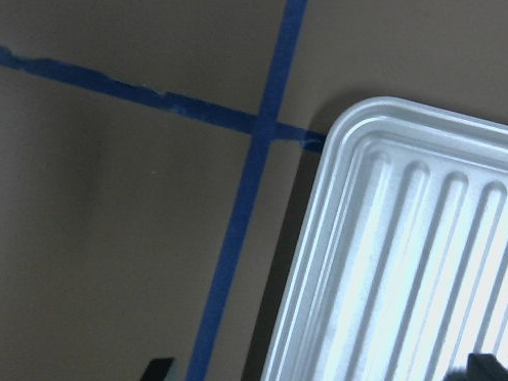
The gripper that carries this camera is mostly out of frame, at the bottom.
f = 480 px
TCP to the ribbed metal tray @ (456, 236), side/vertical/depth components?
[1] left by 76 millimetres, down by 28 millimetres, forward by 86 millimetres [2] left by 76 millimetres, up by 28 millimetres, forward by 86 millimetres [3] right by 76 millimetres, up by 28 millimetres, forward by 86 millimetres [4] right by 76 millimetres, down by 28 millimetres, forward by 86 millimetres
3
